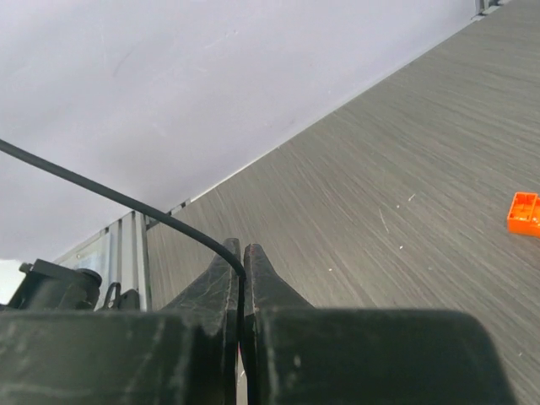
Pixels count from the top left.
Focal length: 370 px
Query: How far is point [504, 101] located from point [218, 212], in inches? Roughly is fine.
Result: 15 in.
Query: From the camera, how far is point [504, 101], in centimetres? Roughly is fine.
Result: 44 cm.
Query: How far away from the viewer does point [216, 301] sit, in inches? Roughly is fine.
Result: 3 in.
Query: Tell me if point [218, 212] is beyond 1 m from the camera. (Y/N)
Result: N.
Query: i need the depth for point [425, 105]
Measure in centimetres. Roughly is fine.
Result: 51 cm.
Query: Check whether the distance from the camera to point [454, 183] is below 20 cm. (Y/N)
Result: N.
